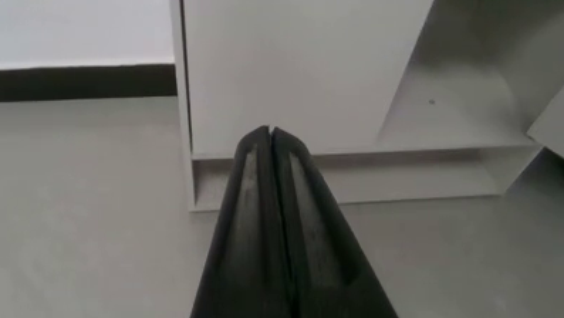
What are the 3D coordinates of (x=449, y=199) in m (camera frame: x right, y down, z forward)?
(0.248, 0.061, 0.728)

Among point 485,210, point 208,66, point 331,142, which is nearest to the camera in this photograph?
point 208,66

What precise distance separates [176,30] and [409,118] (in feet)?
1.130

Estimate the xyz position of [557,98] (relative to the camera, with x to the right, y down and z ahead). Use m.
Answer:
(0.314, -0.069, 0.570)

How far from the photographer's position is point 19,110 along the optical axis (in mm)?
705

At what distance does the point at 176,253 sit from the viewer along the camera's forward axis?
61.4 centimetres

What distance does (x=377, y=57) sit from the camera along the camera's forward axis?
477 mm

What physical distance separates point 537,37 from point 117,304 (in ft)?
2.033

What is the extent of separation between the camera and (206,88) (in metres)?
0.469

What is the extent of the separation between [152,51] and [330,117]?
1.073 feet

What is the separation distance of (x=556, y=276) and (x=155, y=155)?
23.36 inches

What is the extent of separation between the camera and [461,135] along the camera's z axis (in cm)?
62.1

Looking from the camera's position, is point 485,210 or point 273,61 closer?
point 273,61

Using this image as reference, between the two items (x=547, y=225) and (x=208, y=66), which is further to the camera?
(x=547, y=225)

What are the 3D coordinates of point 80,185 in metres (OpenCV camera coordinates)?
(-0.294, 0.038, 0.649)

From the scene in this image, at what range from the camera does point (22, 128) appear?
68.8 centimetres

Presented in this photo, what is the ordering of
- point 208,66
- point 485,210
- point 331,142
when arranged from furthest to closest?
point 485,210, point 331,142, point 208,66

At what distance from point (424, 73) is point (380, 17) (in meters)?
0.261

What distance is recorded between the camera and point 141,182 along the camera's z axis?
666 mm

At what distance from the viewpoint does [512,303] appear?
645 mm

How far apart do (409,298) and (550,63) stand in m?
0.335

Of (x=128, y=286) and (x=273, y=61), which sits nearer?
(x=273, y=61)

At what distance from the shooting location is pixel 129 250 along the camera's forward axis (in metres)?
0.605
